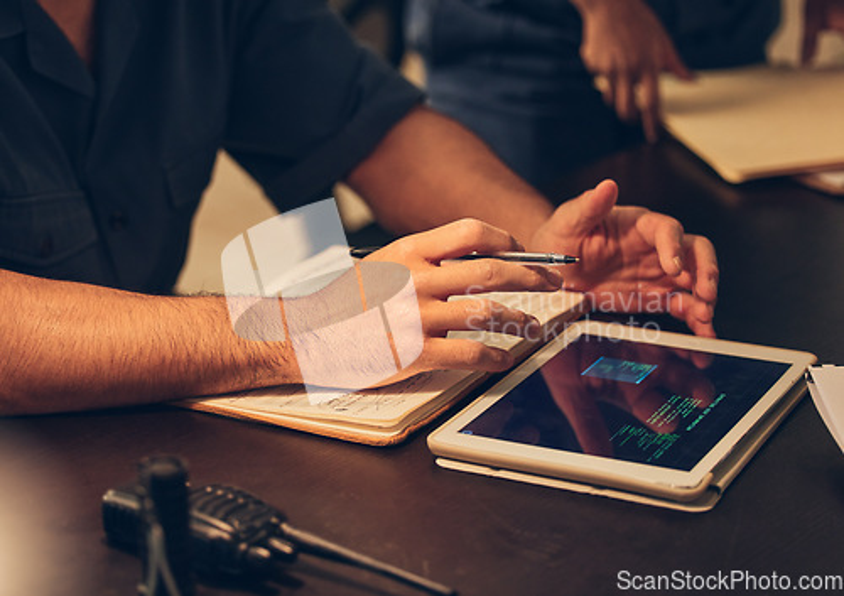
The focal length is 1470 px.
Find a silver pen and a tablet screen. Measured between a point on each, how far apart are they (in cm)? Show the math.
Silver pen: pixel (495, 255), depth ≈ 97.4 cm
Tablet screen: pixel (628, 402), depth ≈ 91.8 cm
Gap in the image plane ≈ 12.4 cm
Depth gap = 97.4 - 91.8 = 5.6 cm
Distance = sqrt(gap in the image plane^2 + depth gap^2) = sqrt(12.4^2 + 5.6^2) = 13.6 cm
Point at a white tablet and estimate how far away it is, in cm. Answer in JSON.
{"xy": [628, 412], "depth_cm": 90.6}
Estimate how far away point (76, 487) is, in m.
0.872
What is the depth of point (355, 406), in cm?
92.7
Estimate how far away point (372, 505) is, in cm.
84.2
